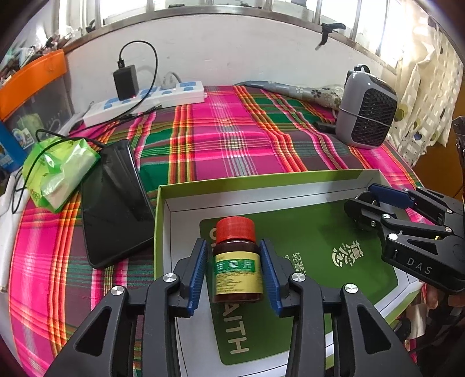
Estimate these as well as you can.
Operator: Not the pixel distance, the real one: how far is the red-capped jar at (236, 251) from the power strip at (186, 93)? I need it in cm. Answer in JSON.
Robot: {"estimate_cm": 29.6}
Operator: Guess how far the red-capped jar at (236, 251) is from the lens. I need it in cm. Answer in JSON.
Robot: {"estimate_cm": 10.4}
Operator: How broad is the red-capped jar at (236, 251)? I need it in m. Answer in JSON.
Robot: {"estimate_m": 0.029}
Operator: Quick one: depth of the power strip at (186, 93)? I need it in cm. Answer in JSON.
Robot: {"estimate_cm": 28.0}
